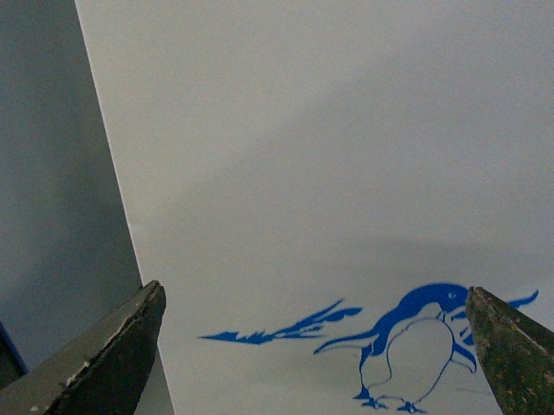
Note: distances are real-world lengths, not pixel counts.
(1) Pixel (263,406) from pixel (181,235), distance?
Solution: 0.163 m
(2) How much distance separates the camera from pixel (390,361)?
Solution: 0.246 m
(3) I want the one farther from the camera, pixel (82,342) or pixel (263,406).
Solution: pixel (263,406)
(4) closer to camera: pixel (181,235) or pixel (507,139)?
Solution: pixel (507,139)
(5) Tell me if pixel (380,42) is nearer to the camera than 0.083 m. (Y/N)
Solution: N
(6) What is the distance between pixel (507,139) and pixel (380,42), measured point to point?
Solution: 0.074 m
